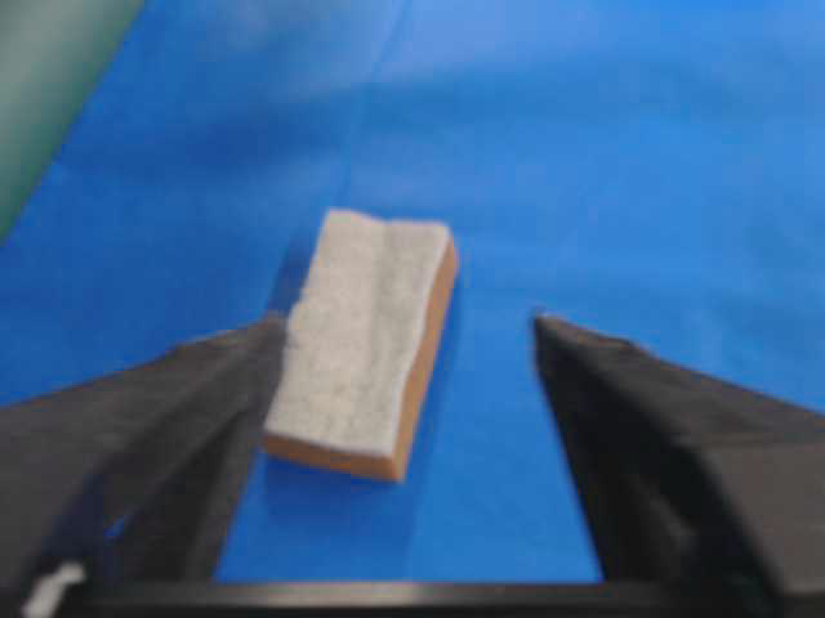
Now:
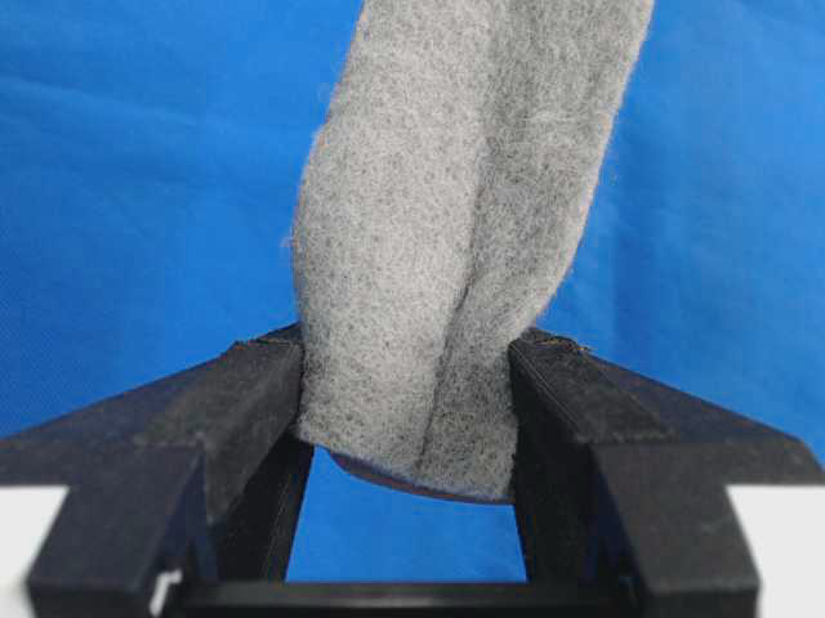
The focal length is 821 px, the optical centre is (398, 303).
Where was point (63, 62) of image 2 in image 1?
[442, 200]
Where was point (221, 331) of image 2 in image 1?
hidden
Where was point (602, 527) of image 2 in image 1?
on the gripper
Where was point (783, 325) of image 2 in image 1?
out of view
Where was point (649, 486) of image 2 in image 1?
on the gripper
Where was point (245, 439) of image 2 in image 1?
on the gripper
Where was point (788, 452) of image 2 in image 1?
out of view
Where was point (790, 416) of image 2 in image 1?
out of view
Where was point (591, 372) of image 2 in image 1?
on the gripper
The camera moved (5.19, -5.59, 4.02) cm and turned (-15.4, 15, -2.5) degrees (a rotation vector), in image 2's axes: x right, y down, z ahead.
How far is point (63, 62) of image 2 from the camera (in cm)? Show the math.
In image 1: (442, 200)
Lens distortion: small
Corrected for the turn = (442, 200) rotated by (15.4, -15, 2.5) degrees = (228, -47)
Parallax in x = 228 - 63 = 165 px
Pixels from centre = 228 - 398 = -170 px
Depth = (focal length * move right - pixels from centre * move ahead) / parallax = (821 * 5.19 - (-170) * 4.02) / 165 = (4260.99 - (-683.4)) / 165 = 4944.39 / 165 = 30.0 cm
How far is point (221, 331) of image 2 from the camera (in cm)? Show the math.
In image 1: hidden, so can't triangulate
Depth by eye ≈ 27.5 cm
